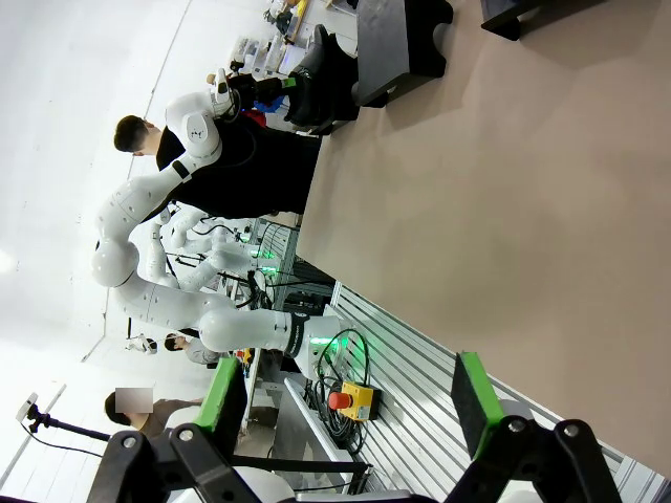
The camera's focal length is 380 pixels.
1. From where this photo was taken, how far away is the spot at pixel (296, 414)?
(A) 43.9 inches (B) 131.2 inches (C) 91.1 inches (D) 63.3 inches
A
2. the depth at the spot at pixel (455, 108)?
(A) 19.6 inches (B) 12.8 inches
A
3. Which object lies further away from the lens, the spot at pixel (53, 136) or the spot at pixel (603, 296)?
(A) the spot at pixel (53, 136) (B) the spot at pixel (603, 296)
A
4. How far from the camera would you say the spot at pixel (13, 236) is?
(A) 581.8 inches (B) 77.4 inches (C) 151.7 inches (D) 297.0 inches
C
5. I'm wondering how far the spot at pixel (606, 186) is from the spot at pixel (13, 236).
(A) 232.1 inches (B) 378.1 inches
A
